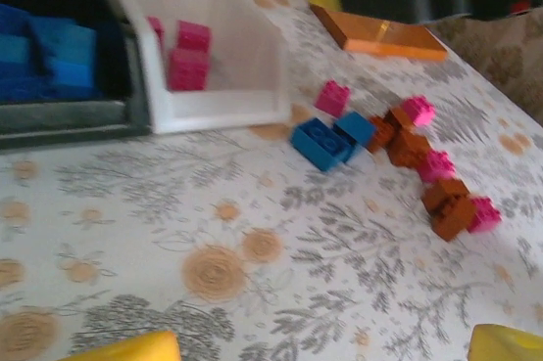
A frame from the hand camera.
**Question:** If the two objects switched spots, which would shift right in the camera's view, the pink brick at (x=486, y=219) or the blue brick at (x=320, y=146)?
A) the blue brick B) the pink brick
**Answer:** A

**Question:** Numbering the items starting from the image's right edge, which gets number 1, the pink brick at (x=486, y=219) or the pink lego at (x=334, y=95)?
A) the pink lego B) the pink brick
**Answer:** B

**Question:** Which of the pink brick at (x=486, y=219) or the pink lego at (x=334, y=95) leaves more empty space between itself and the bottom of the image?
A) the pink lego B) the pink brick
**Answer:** A

